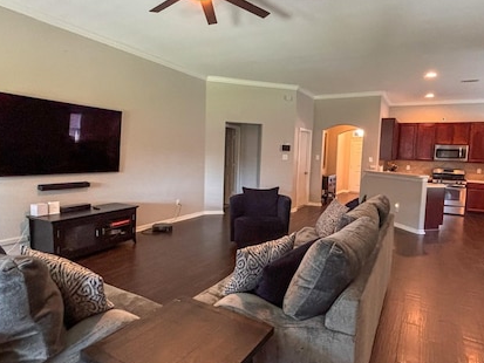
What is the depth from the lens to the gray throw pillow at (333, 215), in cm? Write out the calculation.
Opposite edges: (342, 203), (318, 236)
Actual span parallel to the image plane: about 36.0 cm
Span in the image = sqrt((342 - 318)^2 + (236 - 203)^2) = 41 px
Focal length: about 310 px
Depth = focal length * actual span / span in the image = 310 * 36.0 / 41 = 272.2 cm
